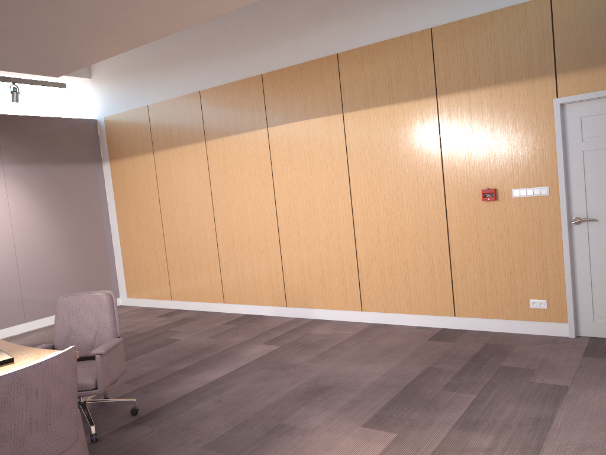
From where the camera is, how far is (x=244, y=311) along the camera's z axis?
708cm

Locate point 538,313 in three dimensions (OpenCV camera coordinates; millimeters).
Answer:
(2208, 803, 4925)

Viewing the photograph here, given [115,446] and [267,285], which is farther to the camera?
[267,285]

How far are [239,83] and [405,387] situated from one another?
4311 mm

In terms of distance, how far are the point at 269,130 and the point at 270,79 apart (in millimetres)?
615

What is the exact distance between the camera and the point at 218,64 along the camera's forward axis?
6824mm

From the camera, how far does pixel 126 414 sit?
4074mm

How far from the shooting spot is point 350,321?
6111 millimetres

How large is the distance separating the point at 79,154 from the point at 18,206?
1.26 m

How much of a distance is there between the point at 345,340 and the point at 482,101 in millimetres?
2706

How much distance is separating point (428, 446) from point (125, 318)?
5568mm

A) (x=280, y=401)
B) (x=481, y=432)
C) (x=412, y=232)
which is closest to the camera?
(x=481, y=432)

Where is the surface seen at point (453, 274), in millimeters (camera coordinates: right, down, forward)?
(1535, 474, 5350)

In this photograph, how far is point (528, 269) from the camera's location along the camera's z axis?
4928mm

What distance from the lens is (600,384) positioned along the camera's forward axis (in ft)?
12.2

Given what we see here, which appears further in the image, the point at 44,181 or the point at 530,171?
the point at 44,181

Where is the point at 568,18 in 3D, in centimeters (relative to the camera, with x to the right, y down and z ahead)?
(228, -179, 450)

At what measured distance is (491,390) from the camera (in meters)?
3.82

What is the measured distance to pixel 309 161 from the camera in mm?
6185

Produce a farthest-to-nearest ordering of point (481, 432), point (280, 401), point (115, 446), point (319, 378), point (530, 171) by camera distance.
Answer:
point (530, 171) > point (319, 378) > point (280, 401) > point (115, 446) > point (481, 432)

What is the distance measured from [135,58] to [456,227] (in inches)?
210

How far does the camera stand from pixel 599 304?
4668 millimetres

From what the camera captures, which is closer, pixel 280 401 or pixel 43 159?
pixel 280 401
